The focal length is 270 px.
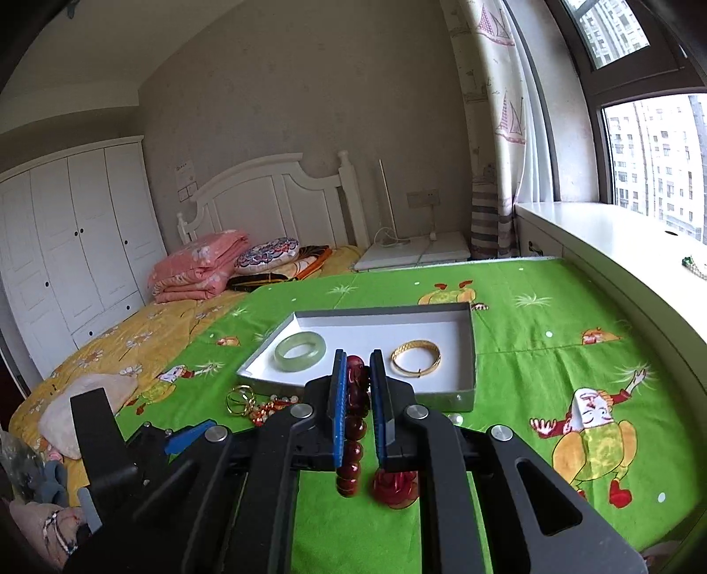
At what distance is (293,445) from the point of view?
6.2 centimetres

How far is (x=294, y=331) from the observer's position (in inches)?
18.09

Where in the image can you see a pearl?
(453, 417)

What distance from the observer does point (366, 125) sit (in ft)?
4.282

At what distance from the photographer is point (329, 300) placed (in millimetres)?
569

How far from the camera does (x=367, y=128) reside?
1.311m

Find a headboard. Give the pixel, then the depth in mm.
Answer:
(275, 198), 1614 mm

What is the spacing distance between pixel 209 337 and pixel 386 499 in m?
0.501

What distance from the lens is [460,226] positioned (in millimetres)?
1409

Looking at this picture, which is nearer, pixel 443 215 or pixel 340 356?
pixel 340 356

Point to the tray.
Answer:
(469, 354)

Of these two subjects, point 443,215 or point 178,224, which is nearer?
point 443,215

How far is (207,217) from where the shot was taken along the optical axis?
1823 mm

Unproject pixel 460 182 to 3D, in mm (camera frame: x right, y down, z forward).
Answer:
(563, -587, 1305)

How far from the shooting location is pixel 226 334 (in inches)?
20.56

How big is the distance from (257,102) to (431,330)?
181.3 cm

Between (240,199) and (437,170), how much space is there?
4.189 ft

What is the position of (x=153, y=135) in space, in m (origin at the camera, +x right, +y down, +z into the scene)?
(-1.882, -1.458, 1.691)

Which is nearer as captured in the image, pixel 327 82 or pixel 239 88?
pixel 327 82

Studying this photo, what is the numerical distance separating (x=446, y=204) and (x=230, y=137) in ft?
4.935

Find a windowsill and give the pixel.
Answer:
(597,239)
